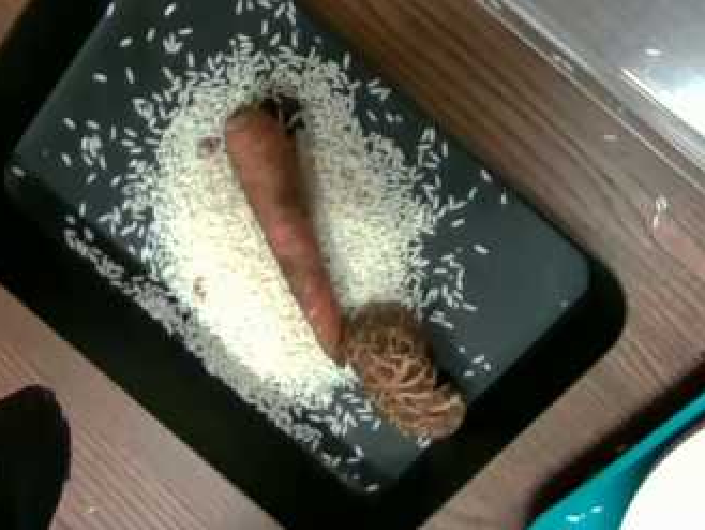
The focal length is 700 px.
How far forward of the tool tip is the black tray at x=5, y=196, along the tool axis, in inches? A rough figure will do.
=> It's 9 inches.
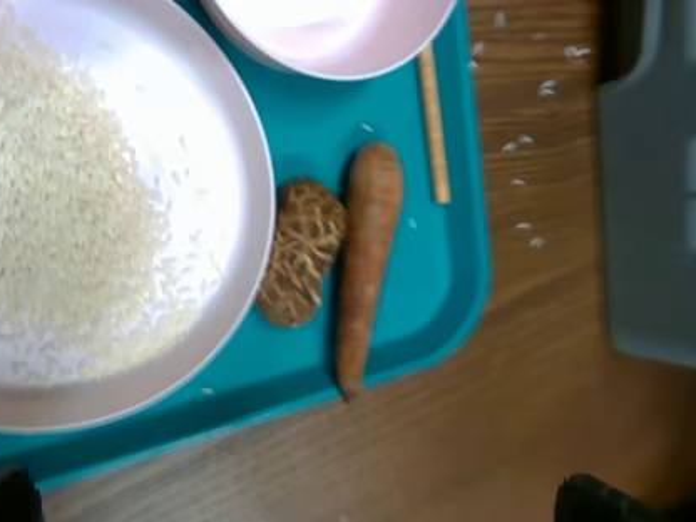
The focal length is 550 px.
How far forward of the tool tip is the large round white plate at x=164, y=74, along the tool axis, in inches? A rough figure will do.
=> It's 7 inches.
